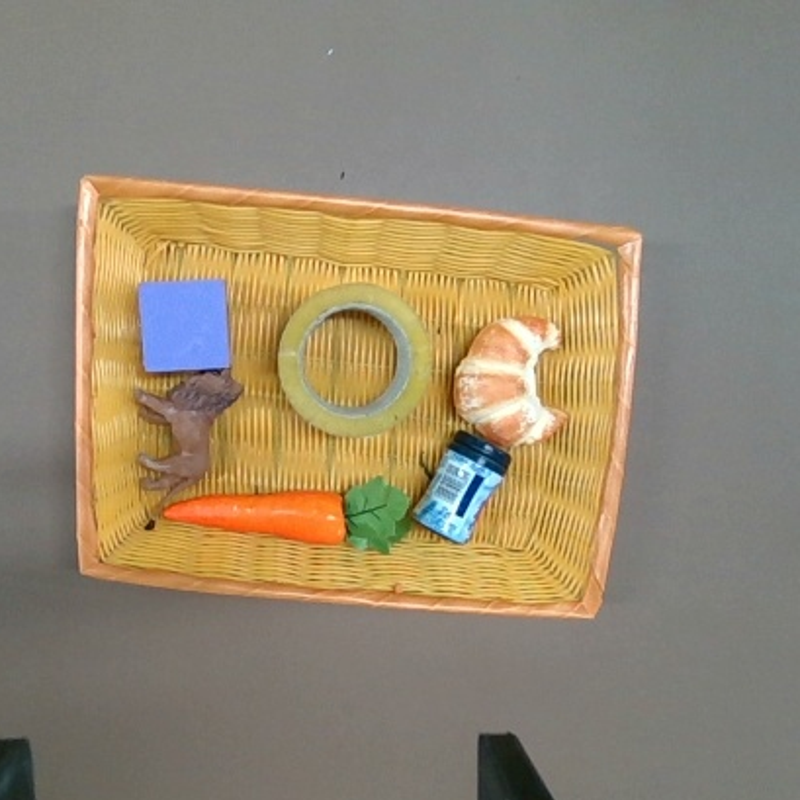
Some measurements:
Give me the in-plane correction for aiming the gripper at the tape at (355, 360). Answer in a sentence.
The offset is 0.051 metres right and 0.096 metres up.
